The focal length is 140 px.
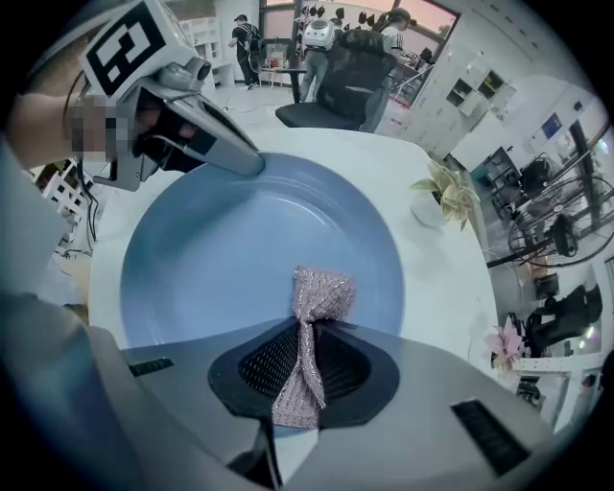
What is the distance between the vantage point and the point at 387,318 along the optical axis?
0.11m

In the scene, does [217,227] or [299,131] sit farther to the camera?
[299,131]

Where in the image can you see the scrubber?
(312,335)

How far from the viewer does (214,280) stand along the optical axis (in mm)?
123

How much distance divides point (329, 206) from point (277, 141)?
0.498ft

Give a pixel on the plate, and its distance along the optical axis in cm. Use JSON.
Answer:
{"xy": [210, 259], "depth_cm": 12.9}

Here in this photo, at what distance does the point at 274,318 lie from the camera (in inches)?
4.66

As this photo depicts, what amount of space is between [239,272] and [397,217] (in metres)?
0.20

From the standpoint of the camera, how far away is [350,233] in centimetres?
14.6

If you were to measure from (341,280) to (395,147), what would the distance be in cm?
31.7

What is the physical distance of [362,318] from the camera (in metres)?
0.12

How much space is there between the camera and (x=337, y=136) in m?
0.22

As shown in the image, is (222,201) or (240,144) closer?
(240,144)

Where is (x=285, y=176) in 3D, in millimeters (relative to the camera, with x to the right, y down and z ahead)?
(-24, -77, 149)

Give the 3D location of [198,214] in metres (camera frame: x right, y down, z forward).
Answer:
(-0.120, -0.036, 0.136)

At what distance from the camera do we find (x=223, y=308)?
0.381 ft

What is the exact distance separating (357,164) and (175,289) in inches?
11.31

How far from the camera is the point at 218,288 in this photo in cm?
12.1
